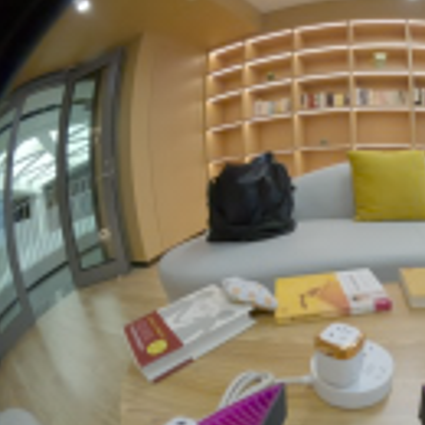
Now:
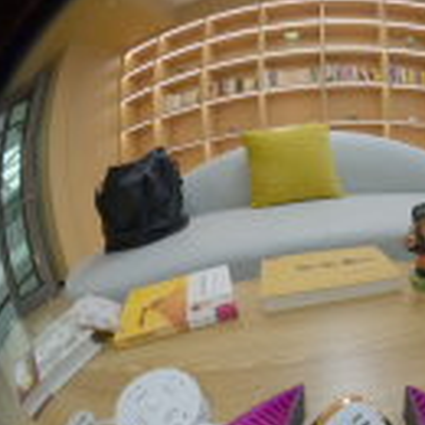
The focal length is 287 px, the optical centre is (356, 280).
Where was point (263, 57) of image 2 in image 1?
[353, 75]
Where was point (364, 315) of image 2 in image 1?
out of view
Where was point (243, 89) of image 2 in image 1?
[334, 104]
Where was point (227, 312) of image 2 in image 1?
[383, 304]
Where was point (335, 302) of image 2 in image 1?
out of view
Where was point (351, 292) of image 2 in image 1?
out of view
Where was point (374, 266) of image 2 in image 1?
out of view
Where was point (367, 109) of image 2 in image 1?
out of view
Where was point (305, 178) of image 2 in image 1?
[406, 200]
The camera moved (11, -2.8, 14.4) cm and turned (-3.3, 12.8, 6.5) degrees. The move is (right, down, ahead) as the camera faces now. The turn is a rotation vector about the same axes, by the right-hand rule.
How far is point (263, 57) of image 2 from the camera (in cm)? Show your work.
Same point in image 1: (353, 75)
Lens distortion: too large to triangulate
Estimated depth ≈ 183.0 cm
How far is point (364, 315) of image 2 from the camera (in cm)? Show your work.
Same point in image 1: out of view, so can't triangulate
Estimated depth ≈ 36.4 cm
